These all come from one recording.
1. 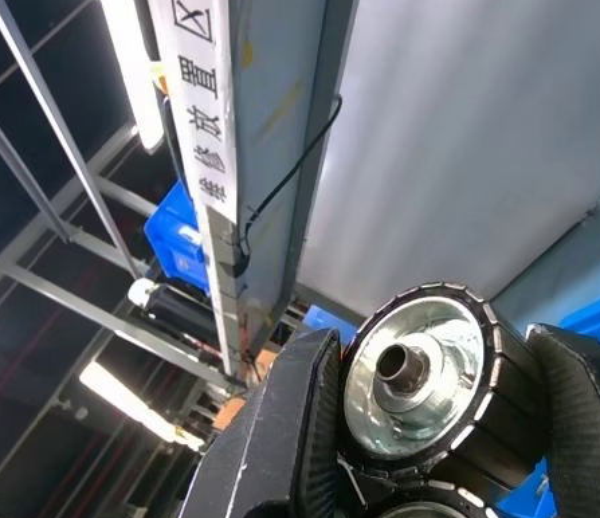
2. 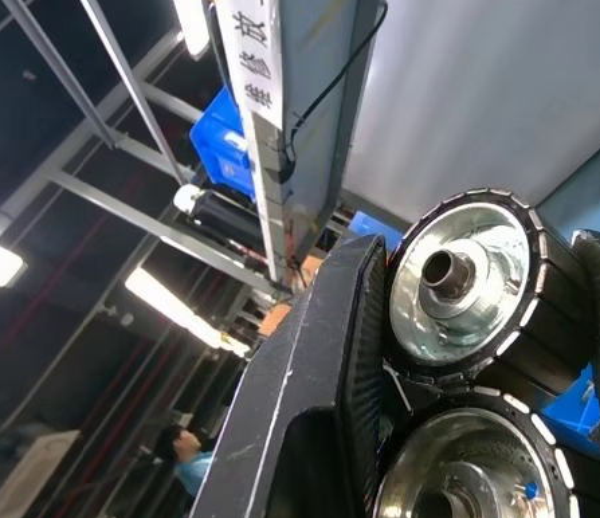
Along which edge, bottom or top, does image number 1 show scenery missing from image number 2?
top
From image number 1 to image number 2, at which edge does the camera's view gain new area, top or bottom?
bottom
